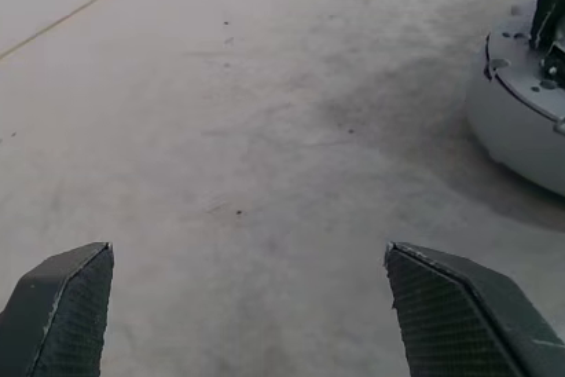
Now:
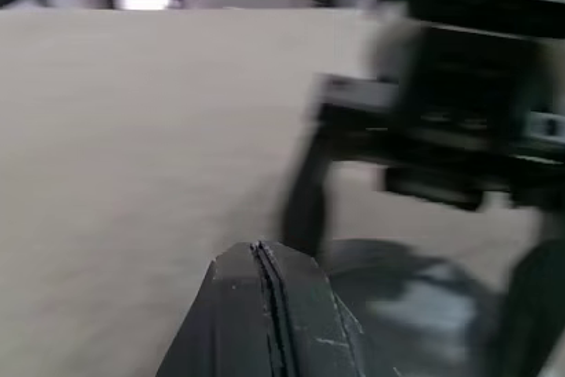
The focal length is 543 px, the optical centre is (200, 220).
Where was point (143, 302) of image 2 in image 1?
[387, 35]
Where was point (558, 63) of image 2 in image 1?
out of view
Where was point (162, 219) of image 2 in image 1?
out of view
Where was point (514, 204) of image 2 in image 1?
out of view
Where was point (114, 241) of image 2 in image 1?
[369, 0]
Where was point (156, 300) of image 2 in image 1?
[398, 36]
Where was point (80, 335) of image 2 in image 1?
[333, 42]
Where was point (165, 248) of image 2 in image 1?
[412, 10]
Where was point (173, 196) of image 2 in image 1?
out of view
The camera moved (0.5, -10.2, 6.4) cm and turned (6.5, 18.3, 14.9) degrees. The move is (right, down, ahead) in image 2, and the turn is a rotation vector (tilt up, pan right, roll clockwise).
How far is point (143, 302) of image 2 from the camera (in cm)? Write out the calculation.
Match in image 1: (387, 35)
Lens distortion: small
Without the rotation = (387, 35) rotated by (-6.5, -18.3, -14.9) degrees = (164, 91)
Disparity in y = 91 - 302 = -211 px
Pixels from centre = 91 - 220 = -129 px
Depth = (focal length × move down - pixels from centre × move ahead) / disparity = (543 × (-10.2) - (-129) × 6.4) / (-211) = (-5538.6 - (-825.6)) / (-211) = -4713 / (-211) = 22.3 cm
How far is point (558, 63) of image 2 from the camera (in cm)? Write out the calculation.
Match in image 1: out of view, so can't triangulate
Depth by eye ≈ 14.7 cm
